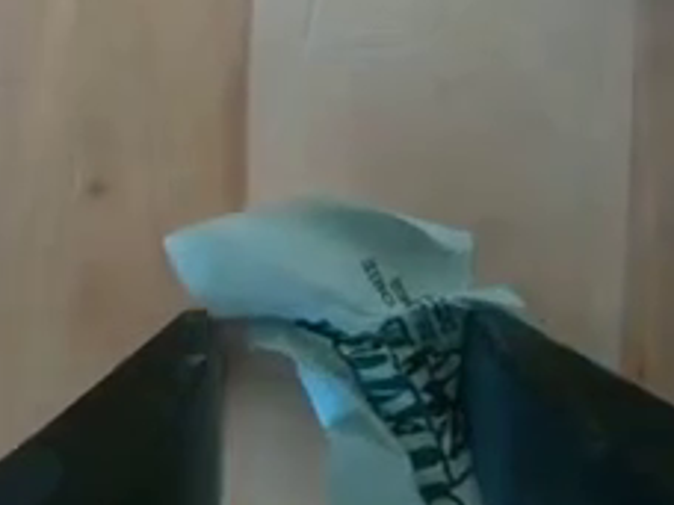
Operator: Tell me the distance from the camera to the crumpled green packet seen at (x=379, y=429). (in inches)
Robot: Around 4.3 inches.
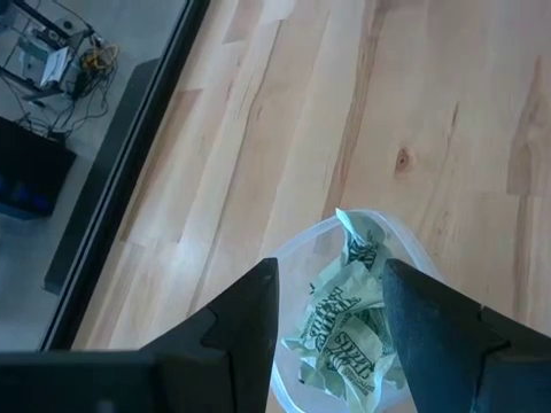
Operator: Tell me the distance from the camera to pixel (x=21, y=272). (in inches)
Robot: Around 89.8 inches.
